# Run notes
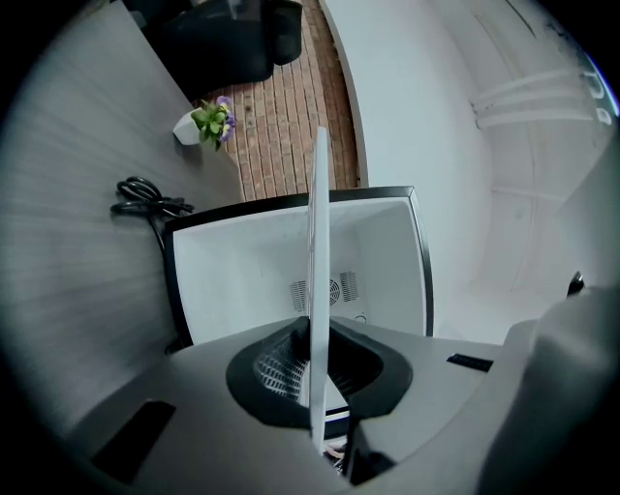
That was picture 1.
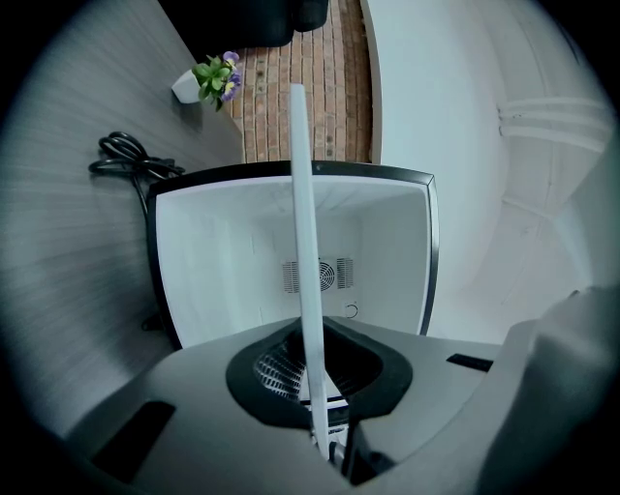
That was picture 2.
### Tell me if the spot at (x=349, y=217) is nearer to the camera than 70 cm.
yep

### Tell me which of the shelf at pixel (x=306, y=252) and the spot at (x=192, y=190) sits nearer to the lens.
the shelf at pixel (x=306, y=252)

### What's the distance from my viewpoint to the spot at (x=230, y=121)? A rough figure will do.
44 cm

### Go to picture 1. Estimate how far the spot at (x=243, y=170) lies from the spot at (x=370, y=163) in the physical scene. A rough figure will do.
66 cm

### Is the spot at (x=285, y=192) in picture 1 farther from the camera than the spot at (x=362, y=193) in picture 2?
yep

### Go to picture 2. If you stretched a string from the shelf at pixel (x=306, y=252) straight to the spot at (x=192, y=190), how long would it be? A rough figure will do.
19 cm

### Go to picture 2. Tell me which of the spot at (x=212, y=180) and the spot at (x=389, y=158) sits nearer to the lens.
the spot at (x=212, y=180)

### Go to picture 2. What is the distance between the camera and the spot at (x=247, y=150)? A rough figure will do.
61 cm

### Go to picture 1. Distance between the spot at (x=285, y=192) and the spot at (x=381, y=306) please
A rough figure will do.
69 cm

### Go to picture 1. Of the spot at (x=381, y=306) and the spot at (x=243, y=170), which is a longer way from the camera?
the spot at (x=243, y=170)

